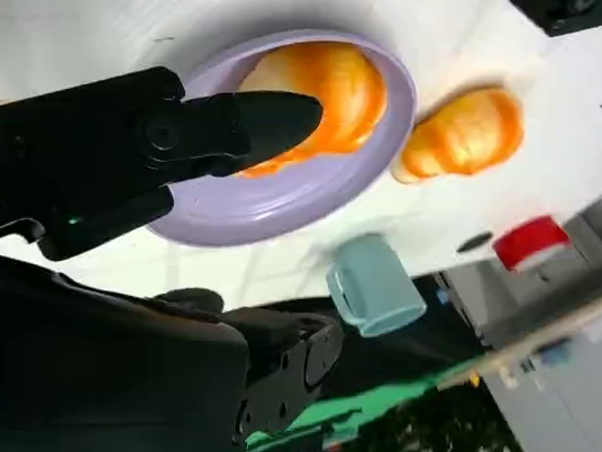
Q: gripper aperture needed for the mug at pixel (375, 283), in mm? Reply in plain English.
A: The mug at pixel (375, 283) is roughly 87 mm across.
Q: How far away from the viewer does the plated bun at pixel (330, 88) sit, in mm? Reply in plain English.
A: The plated bun at pixel (330, 88) appears at a camera distance of 226 mm.
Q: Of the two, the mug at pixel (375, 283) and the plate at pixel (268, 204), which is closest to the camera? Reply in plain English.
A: When the mug at pixel (375, 283) and the plate at pixel (268, 204) are compared by distance to the camera, the closer is the plate.
